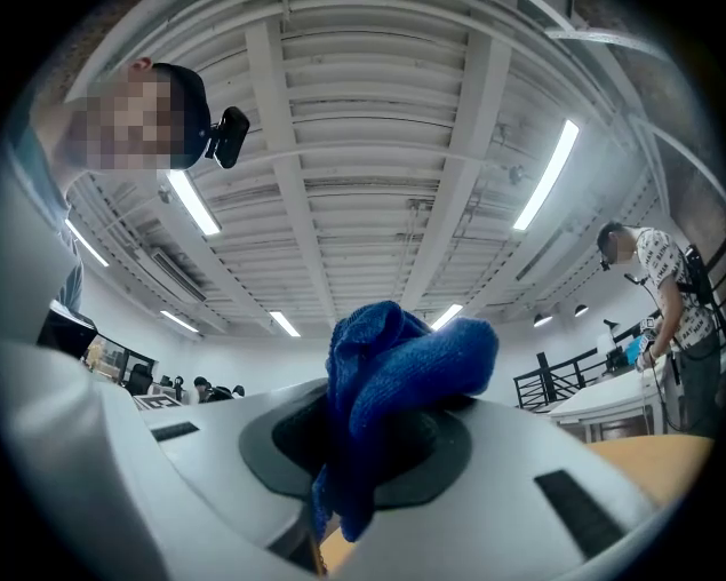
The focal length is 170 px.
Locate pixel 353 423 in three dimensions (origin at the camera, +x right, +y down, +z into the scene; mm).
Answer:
(-4, 66, 73)

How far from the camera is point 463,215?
1.863m

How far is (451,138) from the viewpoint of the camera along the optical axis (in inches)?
45.52

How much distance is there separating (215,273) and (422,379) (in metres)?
3.183

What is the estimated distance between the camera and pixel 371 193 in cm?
165.6

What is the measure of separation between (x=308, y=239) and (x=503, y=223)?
258.0 cm

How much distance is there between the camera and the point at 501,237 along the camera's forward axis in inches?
82.82

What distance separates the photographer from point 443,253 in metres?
1.981

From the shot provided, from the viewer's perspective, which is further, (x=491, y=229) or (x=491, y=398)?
(x=491, y=398)

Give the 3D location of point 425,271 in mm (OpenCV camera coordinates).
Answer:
(852, -255, 2256)

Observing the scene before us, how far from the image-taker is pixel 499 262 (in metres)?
2.539

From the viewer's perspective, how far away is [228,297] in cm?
304.3

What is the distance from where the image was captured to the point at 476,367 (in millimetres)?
69

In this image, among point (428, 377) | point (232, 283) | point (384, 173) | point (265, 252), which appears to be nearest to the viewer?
point (428, 377)

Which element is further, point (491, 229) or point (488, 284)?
point (488, 284)

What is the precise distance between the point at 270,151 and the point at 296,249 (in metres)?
1.356

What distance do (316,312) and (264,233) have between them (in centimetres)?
215.4

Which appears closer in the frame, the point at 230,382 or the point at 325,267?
the point at 325,267

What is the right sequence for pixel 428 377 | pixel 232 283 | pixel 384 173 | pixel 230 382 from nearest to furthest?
pixel 428 377 → pixel 384 173 → pixel 232 283 → pixel 230 382

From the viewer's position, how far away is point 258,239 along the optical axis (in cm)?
204.3

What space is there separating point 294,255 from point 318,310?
64.09 inches

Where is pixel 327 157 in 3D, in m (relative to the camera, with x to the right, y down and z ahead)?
(-0.320, -1.213, 1.321)

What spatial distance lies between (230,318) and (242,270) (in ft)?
7.450
